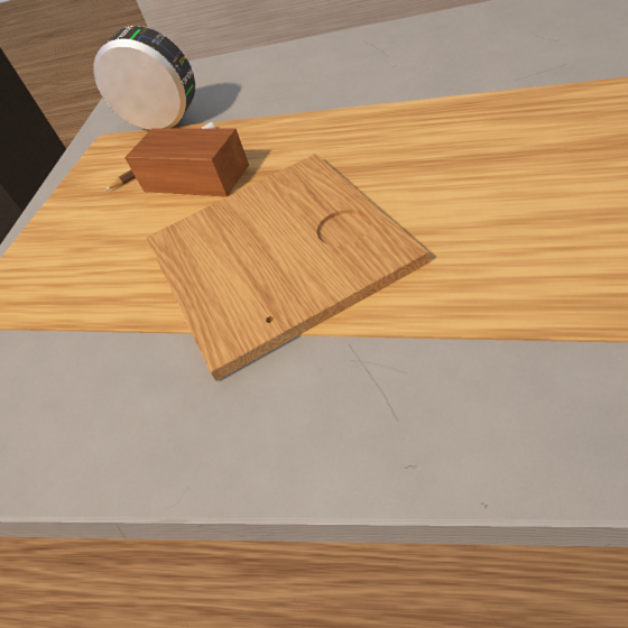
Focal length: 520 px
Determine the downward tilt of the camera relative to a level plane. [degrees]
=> 47°
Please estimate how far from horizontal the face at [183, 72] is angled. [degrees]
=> 85°
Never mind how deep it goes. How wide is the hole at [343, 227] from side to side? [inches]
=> 1.4 in
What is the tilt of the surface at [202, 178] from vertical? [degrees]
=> 0°
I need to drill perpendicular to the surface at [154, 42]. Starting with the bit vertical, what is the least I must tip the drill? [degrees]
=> 39°
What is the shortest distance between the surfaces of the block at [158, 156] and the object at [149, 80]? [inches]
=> 2.1 in
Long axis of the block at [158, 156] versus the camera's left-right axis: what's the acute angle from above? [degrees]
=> 21°
